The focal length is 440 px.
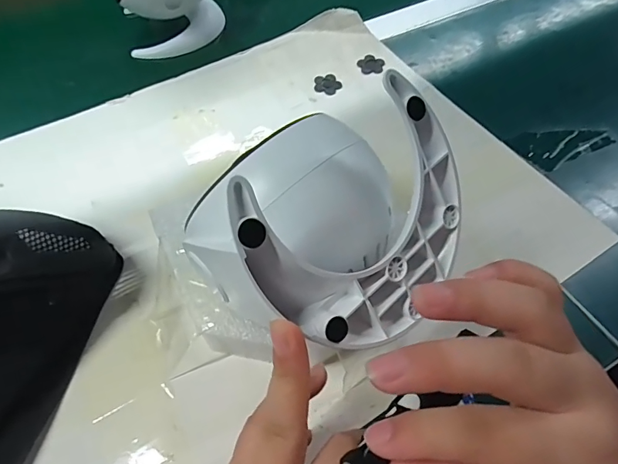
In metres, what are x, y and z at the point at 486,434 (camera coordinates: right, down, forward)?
(0.058, 0.066, 0.142)

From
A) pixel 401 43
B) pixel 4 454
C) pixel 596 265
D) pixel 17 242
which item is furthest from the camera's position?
pixel 401 43

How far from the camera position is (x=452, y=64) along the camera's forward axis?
17.09 inches

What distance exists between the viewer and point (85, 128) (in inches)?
15.03

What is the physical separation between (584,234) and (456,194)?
0.172 m

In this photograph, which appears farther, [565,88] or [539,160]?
[565,88]

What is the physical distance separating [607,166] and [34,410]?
0.441m

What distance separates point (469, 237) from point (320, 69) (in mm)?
217

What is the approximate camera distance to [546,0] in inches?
19.31

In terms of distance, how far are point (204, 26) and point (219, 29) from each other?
1.7 centimetres

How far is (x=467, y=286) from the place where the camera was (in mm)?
149

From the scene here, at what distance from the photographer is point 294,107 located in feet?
1.308

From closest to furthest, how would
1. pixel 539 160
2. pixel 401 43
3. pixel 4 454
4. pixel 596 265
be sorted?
pixel 4 454 → pixel 596 265 → pixel 539 160 → pixel 401 43

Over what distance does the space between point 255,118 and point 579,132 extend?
28.4cm

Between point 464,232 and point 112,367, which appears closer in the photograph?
point 112,367

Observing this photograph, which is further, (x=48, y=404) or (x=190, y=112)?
(x=190, y=112)

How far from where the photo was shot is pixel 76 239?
11.48 inches

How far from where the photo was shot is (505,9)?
482 mm

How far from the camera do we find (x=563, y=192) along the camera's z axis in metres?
0.342

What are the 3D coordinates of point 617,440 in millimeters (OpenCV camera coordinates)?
(100, 68, 141)

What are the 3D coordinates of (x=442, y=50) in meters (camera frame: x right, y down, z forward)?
(0.138, -0.187, 0.449)

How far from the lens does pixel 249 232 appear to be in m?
0.162

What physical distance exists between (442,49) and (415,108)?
0.298 metres
